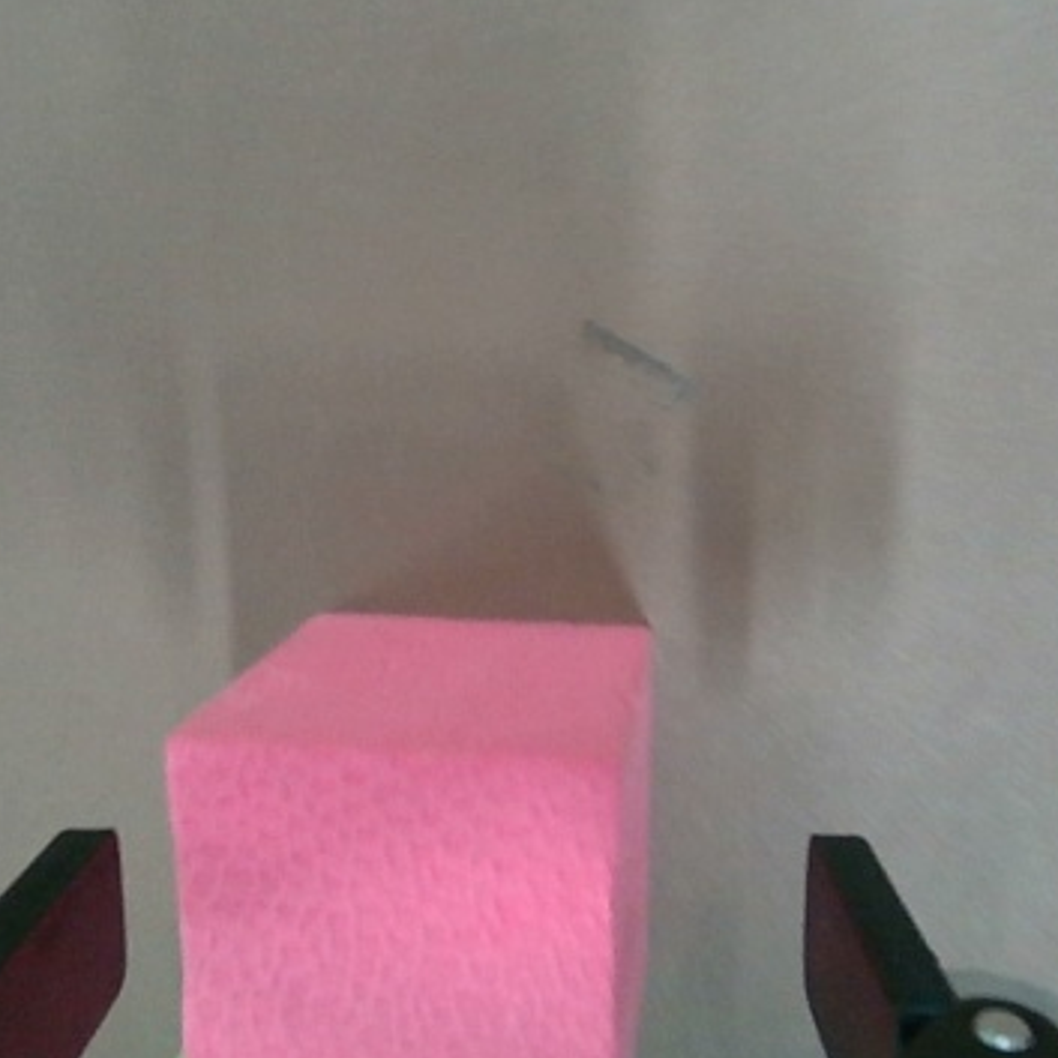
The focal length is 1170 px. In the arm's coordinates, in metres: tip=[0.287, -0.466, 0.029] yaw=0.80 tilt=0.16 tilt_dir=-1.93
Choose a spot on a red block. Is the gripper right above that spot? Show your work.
Red block: at (415, 888)
Going straight down, the gripper lands at: (464, 901)
Offset right in the image ≈ 0.000 m
Offset up in the image ≈ 0.016 m
Image right, in the arm's axes = (cos(yaw), sin(yaw)) = (cos(0.80), sin(0.80)) = (0.697, 0.717)
Image up, in the arm's axes = (-sin(yaw), cos(yaw)) = (-0.717, 0.697)
Move = offset right × image right + offset up × image up = 0.000 × (0.697, 0.717) + 0.016 × (-0.717, 0.697) = (-0.011, 0.011) m
New position = tip + move = (0.287, -0.466) + (-0.011, 0.011) = (0.276, -0.455) m
Length of the move = √((-0.011)² + 0.011²) = 0.016 m
Lined up (within 0.02 m)? 0.016 < 0.02, so yes
